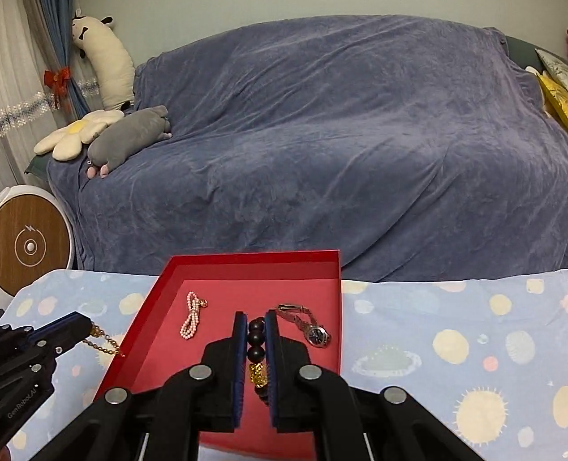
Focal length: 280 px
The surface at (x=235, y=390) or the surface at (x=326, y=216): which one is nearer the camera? the surface at (x=235, y=390)
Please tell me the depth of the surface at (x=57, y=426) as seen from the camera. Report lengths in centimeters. approximately 19.2 cm
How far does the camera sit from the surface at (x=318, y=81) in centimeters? approximately 98.6 cm
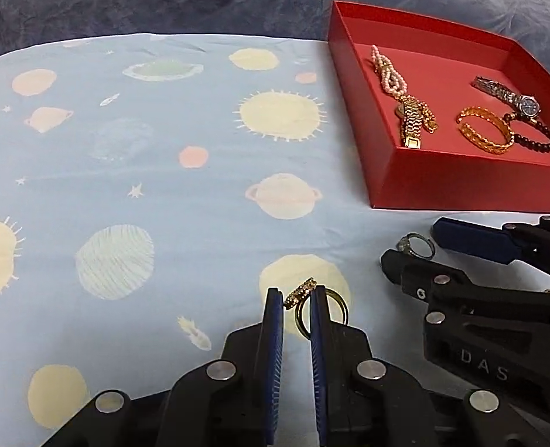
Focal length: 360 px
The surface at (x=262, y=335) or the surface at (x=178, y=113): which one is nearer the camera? the surface at (x=262, y=335)
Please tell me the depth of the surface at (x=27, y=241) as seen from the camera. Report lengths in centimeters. approximately 18.0 cm
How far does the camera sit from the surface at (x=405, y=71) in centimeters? approximately 32.8 cm
